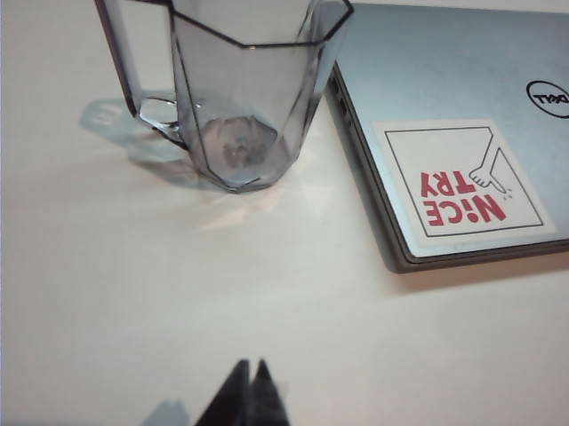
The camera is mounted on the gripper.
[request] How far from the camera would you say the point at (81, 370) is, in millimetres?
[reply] 174 millimetres
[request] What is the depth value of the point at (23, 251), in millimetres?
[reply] 197 millimetres
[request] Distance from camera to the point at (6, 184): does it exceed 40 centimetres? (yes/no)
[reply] No
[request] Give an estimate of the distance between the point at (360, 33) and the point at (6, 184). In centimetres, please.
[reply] 25.4 centimetres
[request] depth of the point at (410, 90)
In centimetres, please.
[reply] 28.2 centimetres
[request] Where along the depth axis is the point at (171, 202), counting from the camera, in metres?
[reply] 0.225 metres
